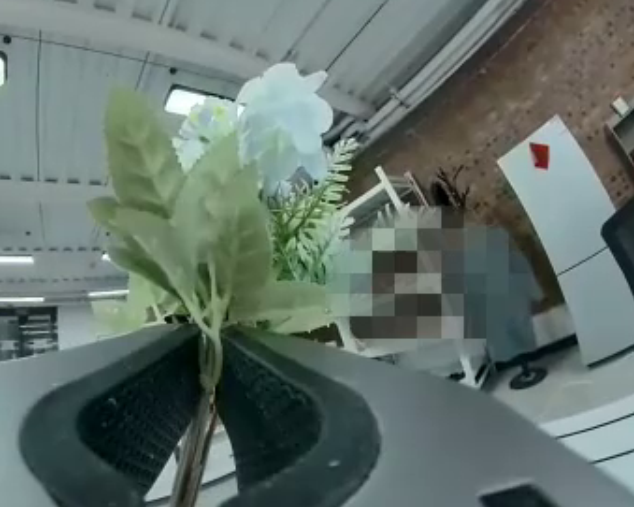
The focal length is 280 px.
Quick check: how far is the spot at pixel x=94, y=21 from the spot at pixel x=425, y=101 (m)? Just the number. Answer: 2.92
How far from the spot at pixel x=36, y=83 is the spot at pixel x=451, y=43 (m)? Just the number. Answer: 3.29
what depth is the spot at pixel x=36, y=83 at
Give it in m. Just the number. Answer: 0.99
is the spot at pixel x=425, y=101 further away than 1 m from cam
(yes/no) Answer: yes
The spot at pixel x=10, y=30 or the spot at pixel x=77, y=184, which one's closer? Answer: spot at pixel x=10, y=30
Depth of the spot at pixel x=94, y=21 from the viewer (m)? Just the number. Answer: 0.86
